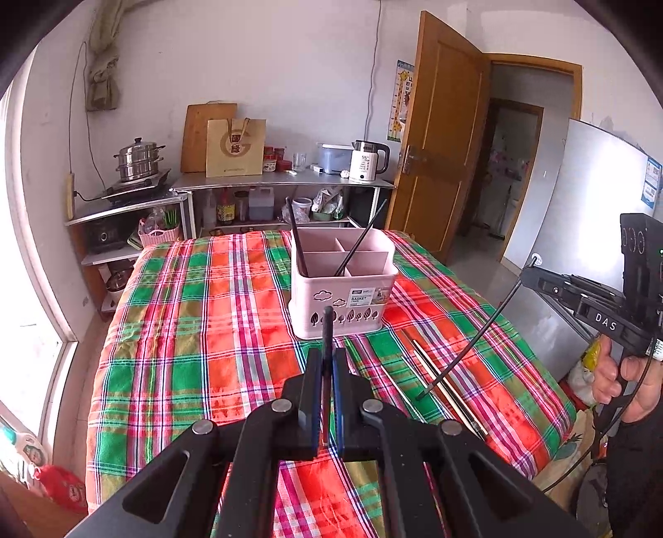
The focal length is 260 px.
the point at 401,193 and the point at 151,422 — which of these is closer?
the point at 151,422

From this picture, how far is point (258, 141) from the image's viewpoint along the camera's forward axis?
1154mm

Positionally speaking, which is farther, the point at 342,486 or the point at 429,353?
the point at 429,353

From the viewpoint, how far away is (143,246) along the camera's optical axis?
3.416 feet

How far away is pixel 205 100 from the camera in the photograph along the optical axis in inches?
42.52

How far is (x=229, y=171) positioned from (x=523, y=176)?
4.008 meters

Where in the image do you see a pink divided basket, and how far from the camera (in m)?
(352,292), 0.358 m

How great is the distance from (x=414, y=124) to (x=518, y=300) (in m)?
1.107

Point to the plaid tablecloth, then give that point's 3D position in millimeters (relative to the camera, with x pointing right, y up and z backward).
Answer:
(187,331), at (-222, -66, -353)

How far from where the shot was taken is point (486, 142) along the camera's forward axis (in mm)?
2423

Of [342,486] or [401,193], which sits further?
[401,193]

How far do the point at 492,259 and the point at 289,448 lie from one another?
3281mm

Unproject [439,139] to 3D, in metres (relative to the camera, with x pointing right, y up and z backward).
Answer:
(0.715, 0.967, -1.313)

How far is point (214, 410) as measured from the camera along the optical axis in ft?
0.861

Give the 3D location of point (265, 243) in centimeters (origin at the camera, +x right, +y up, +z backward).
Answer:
(-15.7, 11.5, -61.7)

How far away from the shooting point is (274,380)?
31.6 centimetres

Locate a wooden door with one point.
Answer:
(439, 137)

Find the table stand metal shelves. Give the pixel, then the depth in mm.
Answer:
(282, 180), 1189 mm

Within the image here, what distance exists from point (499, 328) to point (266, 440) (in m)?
0.539

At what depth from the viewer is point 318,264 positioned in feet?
1.207

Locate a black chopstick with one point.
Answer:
(328,327)

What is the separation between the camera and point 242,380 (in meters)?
0.304
